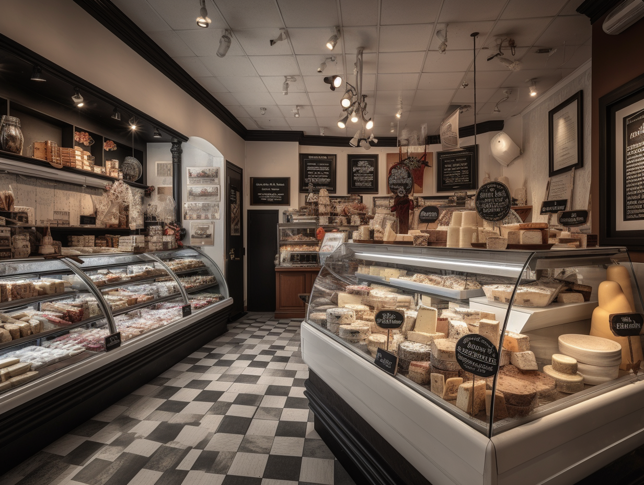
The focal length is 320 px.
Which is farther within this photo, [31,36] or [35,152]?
[35,152]

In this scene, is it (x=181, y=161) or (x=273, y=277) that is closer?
(x=181, y=161)

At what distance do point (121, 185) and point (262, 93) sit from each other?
2.54 metres

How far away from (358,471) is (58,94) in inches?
176

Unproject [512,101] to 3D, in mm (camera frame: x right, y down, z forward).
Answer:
(3139, -2336, 5266)

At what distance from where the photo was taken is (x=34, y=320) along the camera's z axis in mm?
2551

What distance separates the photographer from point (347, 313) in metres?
2.30

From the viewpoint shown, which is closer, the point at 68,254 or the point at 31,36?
the point at 31,36

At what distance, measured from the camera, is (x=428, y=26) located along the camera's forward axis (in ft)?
11.3

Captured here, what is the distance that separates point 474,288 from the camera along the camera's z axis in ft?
6.29

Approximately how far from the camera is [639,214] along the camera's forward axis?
8.50ft

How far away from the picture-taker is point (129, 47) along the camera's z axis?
3.46 meters

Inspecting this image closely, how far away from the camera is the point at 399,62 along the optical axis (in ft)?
13.6

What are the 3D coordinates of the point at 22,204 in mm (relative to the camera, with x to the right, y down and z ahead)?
(-3116, -399, 3312)

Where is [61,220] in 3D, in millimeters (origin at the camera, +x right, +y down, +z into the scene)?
(-2839, -242, 3479)

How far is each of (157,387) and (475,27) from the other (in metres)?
5.14

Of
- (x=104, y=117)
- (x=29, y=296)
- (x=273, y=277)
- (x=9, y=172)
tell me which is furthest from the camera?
(x=273, y=277)

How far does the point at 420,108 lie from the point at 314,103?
1.88 meters

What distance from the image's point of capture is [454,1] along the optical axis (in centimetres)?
304

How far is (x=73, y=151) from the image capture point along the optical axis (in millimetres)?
3621

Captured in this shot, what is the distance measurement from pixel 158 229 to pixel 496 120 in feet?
21.0

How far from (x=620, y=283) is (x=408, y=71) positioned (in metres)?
3.73

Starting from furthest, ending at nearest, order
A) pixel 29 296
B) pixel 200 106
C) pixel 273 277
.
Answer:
pixel 273 277 > pixel 200 106 > pixel 29 296
